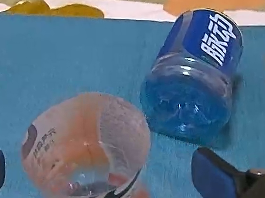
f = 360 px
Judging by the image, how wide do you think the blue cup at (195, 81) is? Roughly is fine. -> For the blue cup at (195, 81), the width is 59mm.
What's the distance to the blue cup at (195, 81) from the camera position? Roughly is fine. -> Measured from the camera, the blue cup at (195, 81) is 222mm away.
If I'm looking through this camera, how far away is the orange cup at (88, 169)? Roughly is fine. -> In this image, the depth of the orange cup at (88, 169) is roughly 126mm.
